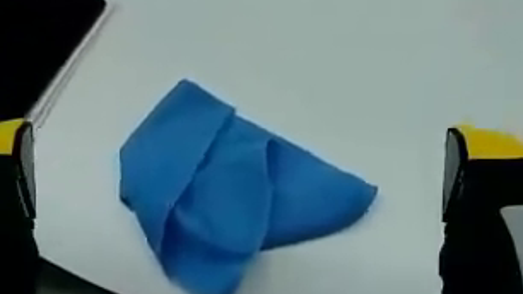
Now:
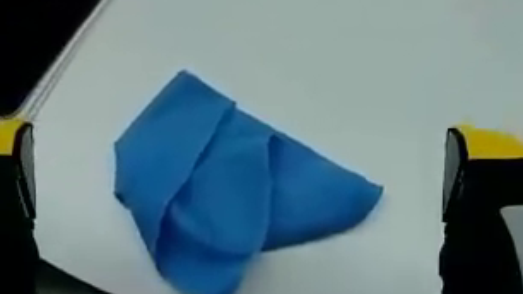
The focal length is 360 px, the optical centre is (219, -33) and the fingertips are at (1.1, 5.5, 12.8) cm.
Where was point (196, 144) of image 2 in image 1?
[197, 149]
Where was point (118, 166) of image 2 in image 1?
[123, 172]
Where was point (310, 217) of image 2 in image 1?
[308, 218]
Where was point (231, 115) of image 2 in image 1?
[231, 121]
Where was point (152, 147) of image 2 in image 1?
[156, 153]
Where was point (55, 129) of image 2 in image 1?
[60, 137]
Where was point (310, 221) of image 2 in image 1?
[308, 221]
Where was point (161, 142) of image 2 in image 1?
[164, 148]
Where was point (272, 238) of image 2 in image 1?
[272, 237]
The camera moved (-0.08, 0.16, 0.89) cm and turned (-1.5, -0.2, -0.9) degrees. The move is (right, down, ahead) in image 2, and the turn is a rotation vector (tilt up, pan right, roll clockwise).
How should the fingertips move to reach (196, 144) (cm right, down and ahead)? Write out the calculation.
In image 1: (197, 149)
Lens distortion: too large to triangulate
Estimated depth ≈ 18.6 cm
Right of the camera ≈ -1.3 cm
Down from the camera ≈ 10.0 cm
From the fingertips = (right, down, depth) - fingertips = (-1.3, 10.0, 18.6) - (1.1, 5.5, 12.8) = (-2.4, 4.5, 5.8) cm
If I closed now, would that point be between the fingertips? no
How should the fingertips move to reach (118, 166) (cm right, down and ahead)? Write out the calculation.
In image 1: (123, 172)
Lens distortion: too large to triangulate
Estimated depth ≈ 17.2 cm
Right of the camera ≈ -5.6 cm
Down from the camera ≈ 11.1 cm
From the fingertips = (right, down, depth) - fingertips = (-5.6, 11.1, 17.2) - (1.1, 5.5, 12.8) = (-6.7, 5.6, 4.4) cm
If I closed now, would that point be between the fingertips? no
